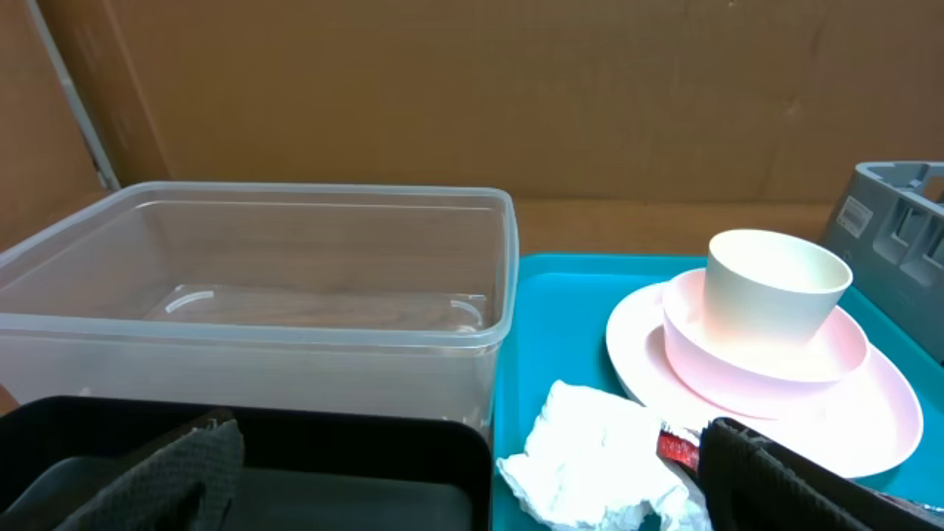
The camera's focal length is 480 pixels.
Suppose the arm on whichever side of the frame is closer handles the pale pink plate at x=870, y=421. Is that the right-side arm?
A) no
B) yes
B) yes

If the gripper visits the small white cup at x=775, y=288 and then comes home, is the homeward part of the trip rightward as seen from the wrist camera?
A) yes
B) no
B) no

